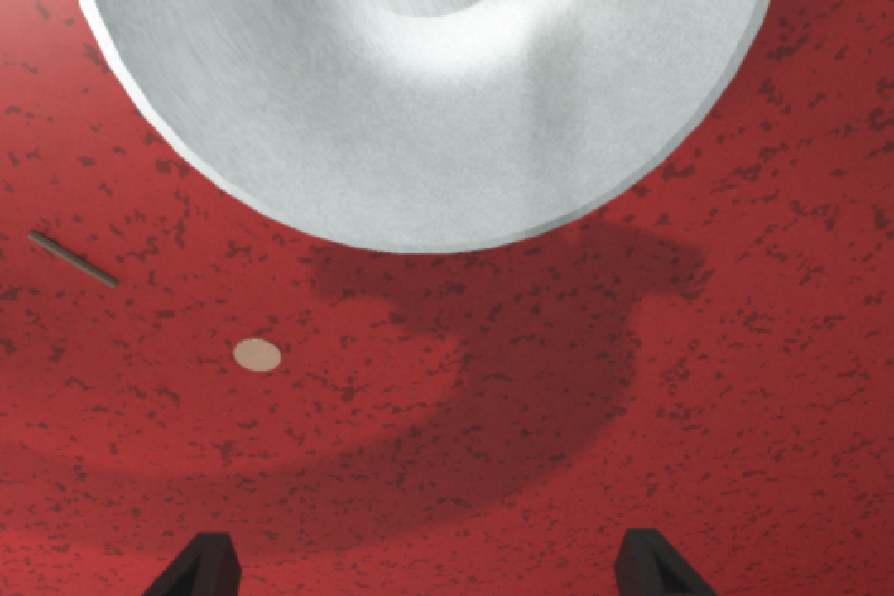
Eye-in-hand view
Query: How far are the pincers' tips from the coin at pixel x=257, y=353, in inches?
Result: About 8.2 in straight-line.
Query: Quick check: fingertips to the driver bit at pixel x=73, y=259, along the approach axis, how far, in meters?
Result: About 0.153 m along the axis.
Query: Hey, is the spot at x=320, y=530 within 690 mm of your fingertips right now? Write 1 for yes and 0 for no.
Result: 1
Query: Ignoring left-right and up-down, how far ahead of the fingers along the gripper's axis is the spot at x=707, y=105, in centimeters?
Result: 9.9 cm from the fingertips.
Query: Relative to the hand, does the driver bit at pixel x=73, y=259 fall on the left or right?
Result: Left, no doubt.
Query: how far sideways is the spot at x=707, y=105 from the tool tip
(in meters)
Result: Approximately 0.069 m to the right.
